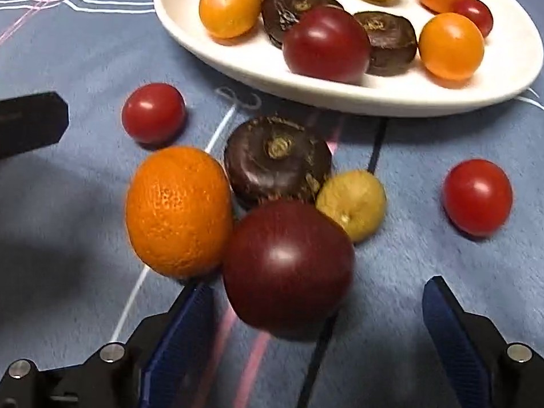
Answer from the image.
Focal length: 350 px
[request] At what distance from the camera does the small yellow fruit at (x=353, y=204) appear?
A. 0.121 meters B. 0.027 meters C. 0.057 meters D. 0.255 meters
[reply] A. 0.121 meters
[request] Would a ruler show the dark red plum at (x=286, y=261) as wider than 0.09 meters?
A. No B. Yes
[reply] A. No
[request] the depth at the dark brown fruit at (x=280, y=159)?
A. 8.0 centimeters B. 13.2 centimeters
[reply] B. 13.2 centimeters
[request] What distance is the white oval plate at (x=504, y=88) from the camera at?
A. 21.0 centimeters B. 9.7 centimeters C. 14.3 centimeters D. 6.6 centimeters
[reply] C. 14.3 centimeters
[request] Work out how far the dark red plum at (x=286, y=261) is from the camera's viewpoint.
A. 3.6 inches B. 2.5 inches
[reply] A. 3.6 inches
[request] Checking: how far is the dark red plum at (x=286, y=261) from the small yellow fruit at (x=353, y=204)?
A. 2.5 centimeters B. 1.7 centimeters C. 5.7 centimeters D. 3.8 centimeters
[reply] D. 3.8 centimeters
